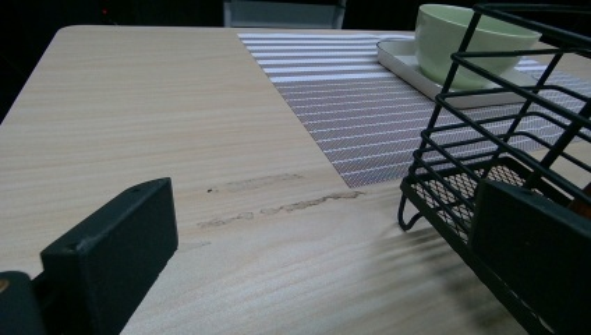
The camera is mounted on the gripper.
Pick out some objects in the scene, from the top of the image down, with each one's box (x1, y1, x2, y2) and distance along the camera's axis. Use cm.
- light green bowl: [415, 4, 541, 89]; 29.2 cm
- striped placemat: [238, 34, 591, 187]; 26.1 cm
- white tray: [378, 40, 535, 109]; 39.3 cm

